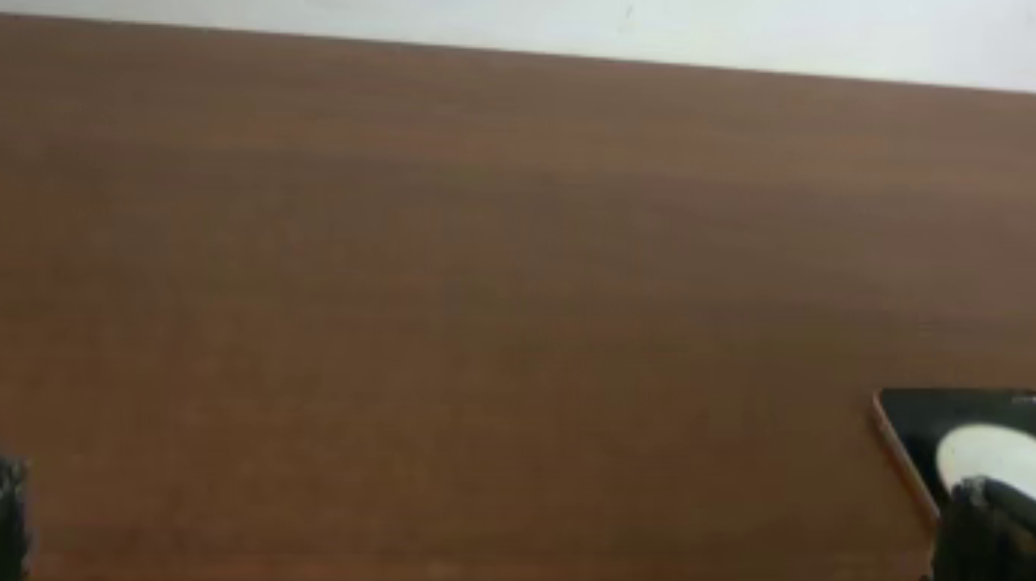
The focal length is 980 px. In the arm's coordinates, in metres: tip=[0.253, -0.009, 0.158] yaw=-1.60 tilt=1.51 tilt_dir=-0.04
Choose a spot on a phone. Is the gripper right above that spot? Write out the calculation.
Phone: pixel (962, 431)
Going straight down, the gripper lands: below the image
Offset right in the image ≈ 0.184 m
Offset up in the image ≈ 0.196 m
Image right, in the arm's axes = (cos(yaw), sin(yaw)) = (cos(-1.60), sin(-1.60)) = (-0.029, -1.000)
Image up, in the arm's axes = (-sin(yaw), cos(yaw)) = (1.000, -0.029)
Move = offset right × image right + offset up × image up = 0.184 × (-0.029, -1.000) + 0.196 × (1.000, -0.029) = (0.191, -0.190) m
Goal = tip + move = (0.253, -0.009) + (0.191, -0.190) = (0.444, -0.199) m
Length of the move = √(0.191² + (-0.190)²) = 0.269 m
Lined up (within 0.02 m)? 0.269 ≥ 0.02, so no
